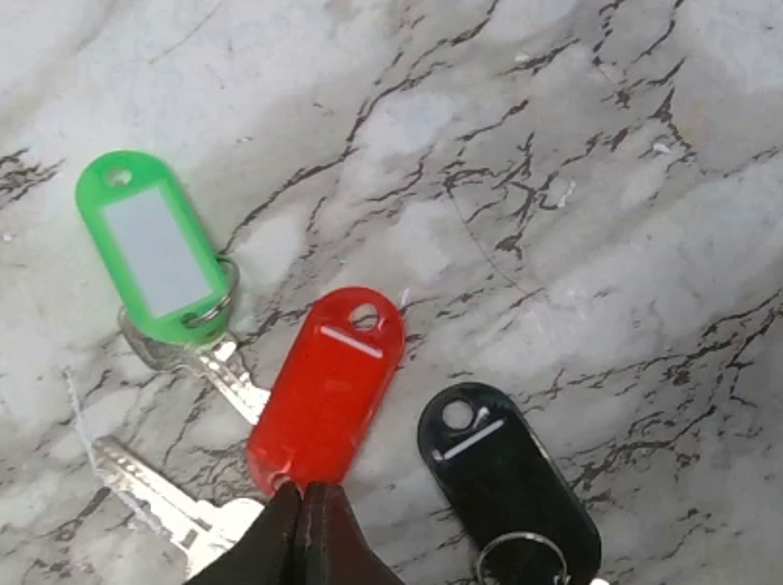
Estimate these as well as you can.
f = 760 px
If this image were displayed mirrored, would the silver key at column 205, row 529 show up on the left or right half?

right

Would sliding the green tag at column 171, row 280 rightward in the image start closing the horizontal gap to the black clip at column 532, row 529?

yes

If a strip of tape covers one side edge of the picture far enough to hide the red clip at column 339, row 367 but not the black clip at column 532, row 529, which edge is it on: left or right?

left

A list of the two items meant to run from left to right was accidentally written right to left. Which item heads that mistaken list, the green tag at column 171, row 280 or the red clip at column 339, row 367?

the red clip

